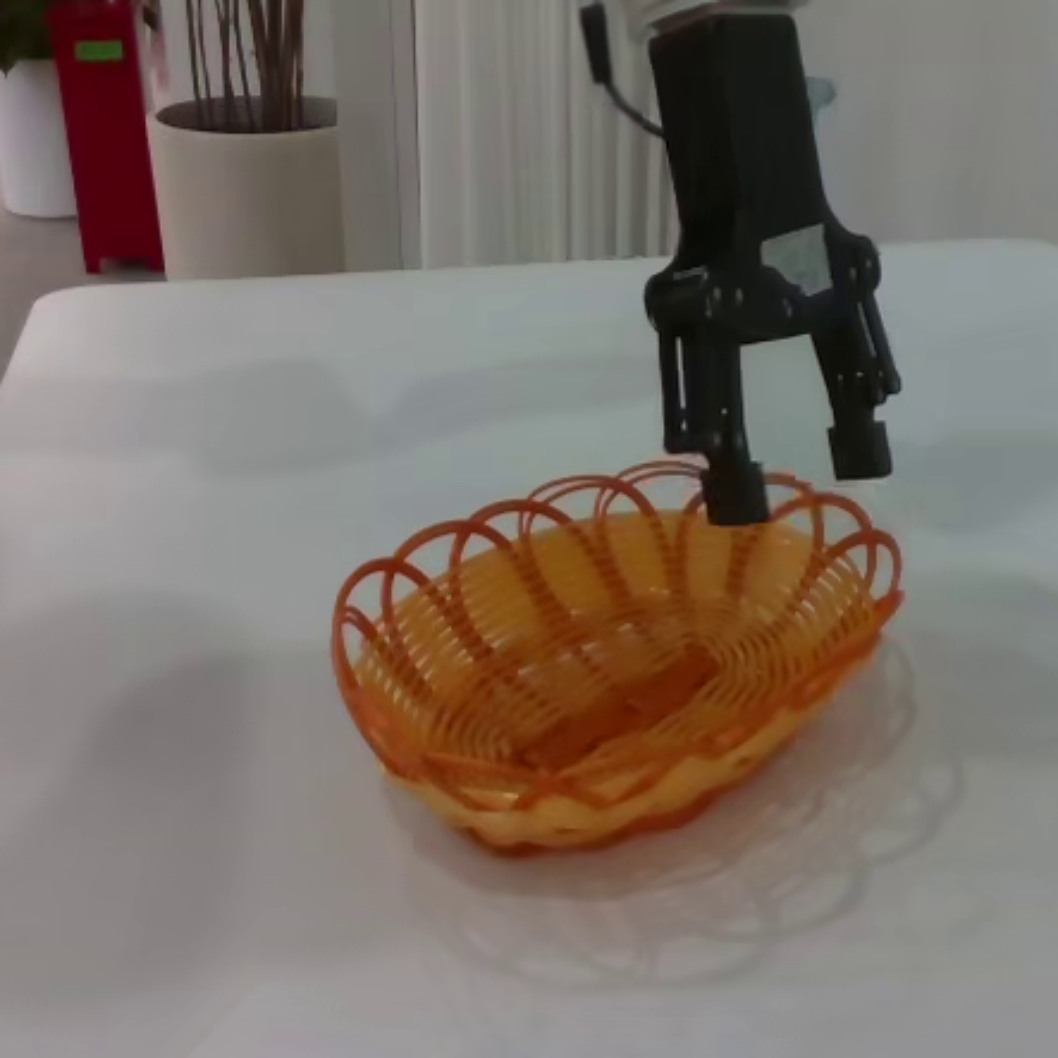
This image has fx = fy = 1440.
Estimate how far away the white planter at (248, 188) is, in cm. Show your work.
Physical size: about 30.3 cm
Endpoints: (159, 193), (340, 184)
Size in pixels = sqrt((340 - 159)^2 + (193 - 184)^2) = 181 px
Depth = focal length * physical size / size in pixels = 1440 * 30.3 / 181 = 241.1 cm
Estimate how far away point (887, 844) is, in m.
0.381
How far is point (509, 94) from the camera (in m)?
1.377
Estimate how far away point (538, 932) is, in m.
0.351
